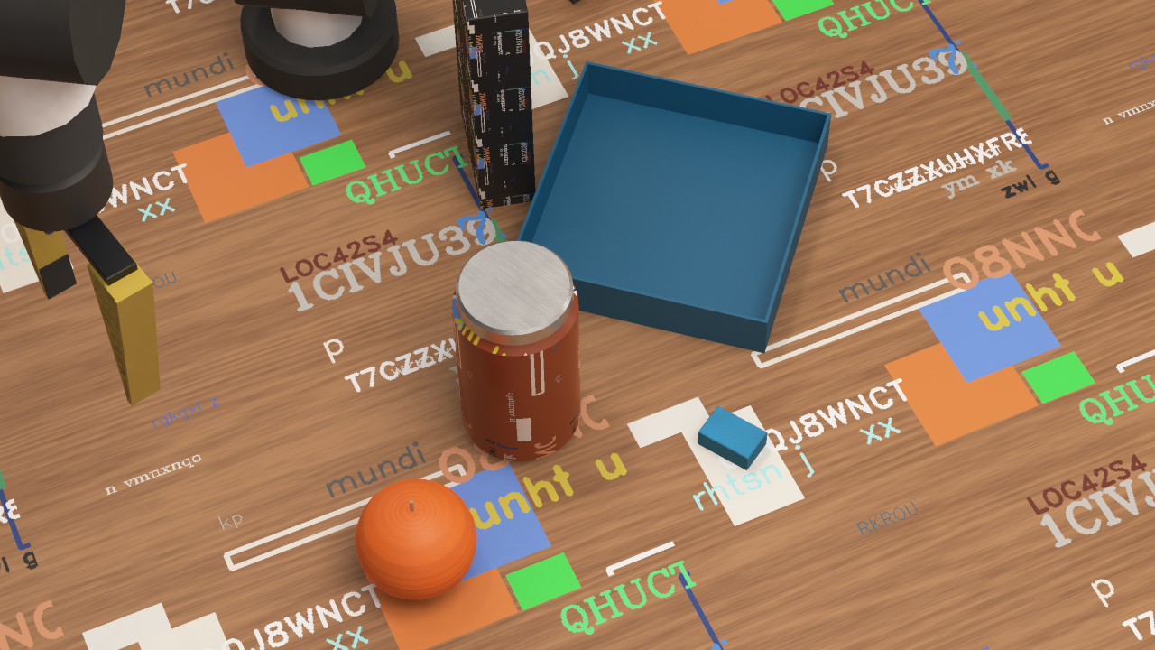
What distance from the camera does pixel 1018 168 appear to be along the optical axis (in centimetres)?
176.2

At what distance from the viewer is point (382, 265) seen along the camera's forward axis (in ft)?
5.636

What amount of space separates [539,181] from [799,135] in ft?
0.623

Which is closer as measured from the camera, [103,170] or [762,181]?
[103,170]

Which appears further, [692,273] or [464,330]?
[692,273]

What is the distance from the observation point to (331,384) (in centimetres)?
166.1

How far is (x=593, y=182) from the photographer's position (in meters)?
1.755

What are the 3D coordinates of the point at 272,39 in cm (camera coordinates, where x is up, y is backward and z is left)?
(20.7, -179.5, 22.1)

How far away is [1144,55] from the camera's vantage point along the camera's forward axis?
5.978 feet

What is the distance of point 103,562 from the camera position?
5.192ft

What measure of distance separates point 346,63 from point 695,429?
1.259 feet

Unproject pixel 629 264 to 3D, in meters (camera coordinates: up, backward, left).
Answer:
(0.042, -1.712, -0.036)

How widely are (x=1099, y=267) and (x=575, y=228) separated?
14.35 inches

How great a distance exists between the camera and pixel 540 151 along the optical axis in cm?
177.6

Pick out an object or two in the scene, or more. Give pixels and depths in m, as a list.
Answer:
- tray (678, 202): 1.743 m
- block (732, 438): 1.613 m

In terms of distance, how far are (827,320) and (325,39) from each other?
0.419 meters

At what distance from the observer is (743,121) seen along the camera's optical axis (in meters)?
1.778

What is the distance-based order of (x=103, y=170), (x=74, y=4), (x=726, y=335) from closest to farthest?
(x=74, y=4)
(x=103, y=170)
(x=726, y=335)
